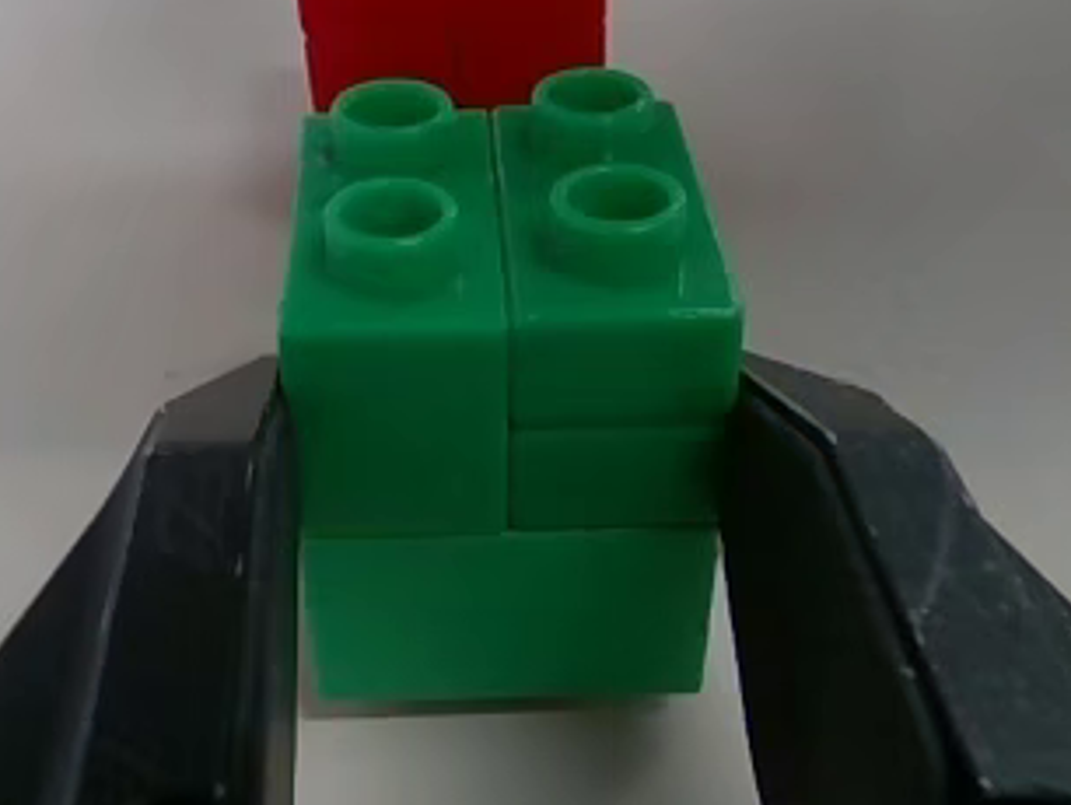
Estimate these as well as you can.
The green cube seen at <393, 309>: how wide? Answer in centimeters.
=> 1.5 cm
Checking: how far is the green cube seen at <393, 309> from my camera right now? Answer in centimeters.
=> 9.2 cm
